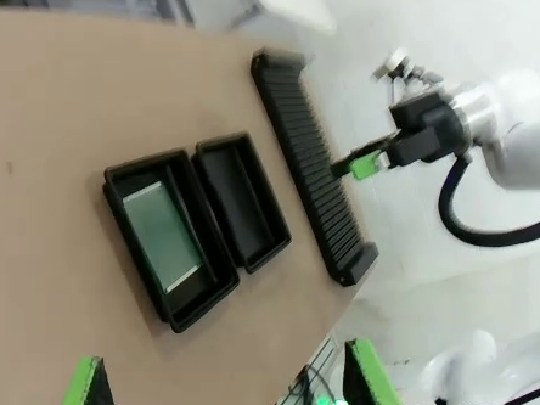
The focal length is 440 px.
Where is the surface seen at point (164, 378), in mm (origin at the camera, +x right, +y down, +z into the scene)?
(-113, 192, 439)

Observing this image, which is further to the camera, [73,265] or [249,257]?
[249,257]

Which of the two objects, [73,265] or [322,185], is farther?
[322,185]

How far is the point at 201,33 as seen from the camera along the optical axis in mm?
719

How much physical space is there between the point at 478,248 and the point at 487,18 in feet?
3.295

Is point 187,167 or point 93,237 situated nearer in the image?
point 93,237

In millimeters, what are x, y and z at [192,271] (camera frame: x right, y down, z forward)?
(-94, 85, 524)

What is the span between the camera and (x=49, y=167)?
15.64 inches

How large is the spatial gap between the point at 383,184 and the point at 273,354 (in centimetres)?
150.0

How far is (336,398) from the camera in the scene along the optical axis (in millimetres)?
946

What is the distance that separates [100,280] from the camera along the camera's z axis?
1.352ft

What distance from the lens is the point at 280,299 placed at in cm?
67.1

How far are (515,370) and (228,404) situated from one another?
593 mm

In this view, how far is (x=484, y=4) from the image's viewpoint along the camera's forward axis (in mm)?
1557

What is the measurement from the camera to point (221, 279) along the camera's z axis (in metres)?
0.553

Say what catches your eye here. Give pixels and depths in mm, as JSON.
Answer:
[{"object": "bare tray", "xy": [242, 202], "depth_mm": 656}, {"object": "BCB", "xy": [166, 230], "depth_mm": 510}]

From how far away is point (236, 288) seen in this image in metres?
0.590

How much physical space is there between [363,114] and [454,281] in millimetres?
885
